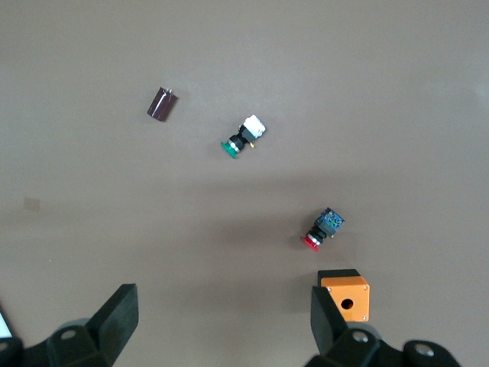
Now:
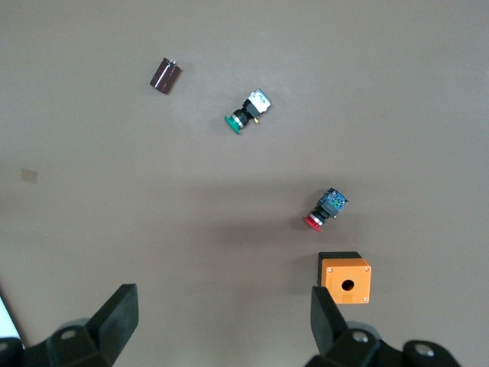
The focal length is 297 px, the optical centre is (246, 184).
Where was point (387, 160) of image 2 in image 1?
[382, 179]
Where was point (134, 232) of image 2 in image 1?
[136, 256]
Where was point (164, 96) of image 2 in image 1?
[161, 124]
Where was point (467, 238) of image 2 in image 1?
[464, 252]
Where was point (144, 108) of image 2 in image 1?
[142, 136]
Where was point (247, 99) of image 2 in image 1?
[242, 125]
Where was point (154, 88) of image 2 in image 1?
[151, 116]
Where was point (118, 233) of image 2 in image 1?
[119, 257]
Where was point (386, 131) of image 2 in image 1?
[380, 151]
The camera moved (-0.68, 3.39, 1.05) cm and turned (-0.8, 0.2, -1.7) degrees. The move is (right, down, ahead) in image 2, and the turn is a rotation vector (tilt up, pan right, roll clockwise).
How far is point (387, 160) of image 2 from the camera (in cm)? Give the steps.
Same point in image 1: (382, 179)
Lens distortion: small
With the camera's turn undone = (382, 179) rotated by (0.8, -0.2, 1.7) degrees = (381, 179)
Shift in y = 179 - 160 = 19 px
Pixels from centre = 179 - 184 = -5 px
Depth = (focal length × move down - pixels from centre × move ahead) / shift = (297 × 3.39 - (-5) × 1.05) / 19 = (1006.83 - (-5.25)) / 19 = 1012.08 / 19 = 53.3 cm
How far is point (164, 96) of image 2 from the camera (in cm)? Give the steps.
Same point in image 1: (161, 124)
Lens distortion: small
With the camera's turn undone = (161, 124) rotated by (0.8, -0.2, 1.7) degrees = (162, 117)
Shift in y = 117 - 96 = 21 px
Pixels from centre = 117 - 184 = -67 px
Depth = (focal length × move down - pixels from centre × move ahead) / shift = (297 × 3.39 - (-67) × 1.05) / 21 = (1006.83 - (-70.35)) / 21 = 1077.18 / 21 = 51.3 cm
